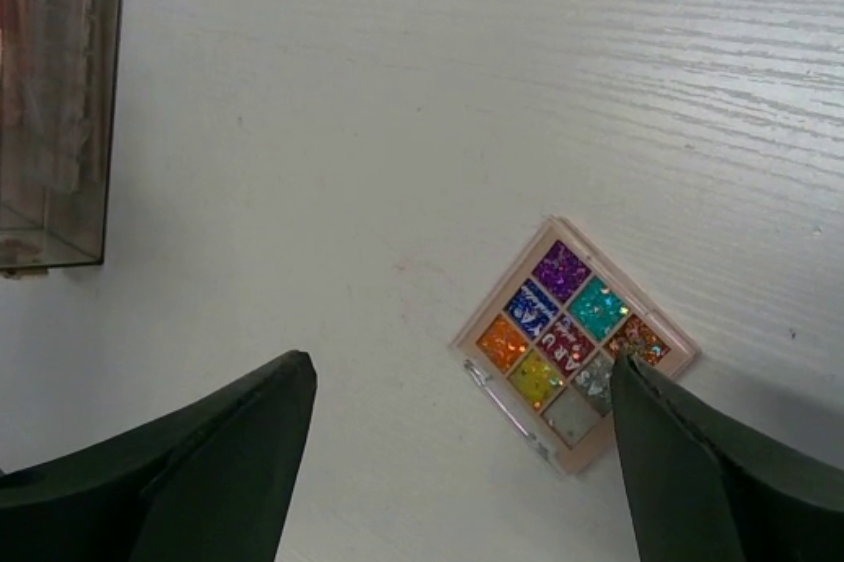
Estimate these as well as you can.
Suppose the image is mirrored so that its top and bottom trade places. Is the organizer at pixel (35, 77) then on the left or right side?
Left.

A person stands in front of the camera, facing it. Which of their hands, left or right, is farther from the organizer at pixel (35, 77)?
Left.

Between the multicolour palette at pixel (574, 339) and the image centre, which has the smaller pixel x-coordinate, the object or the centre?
The centre.

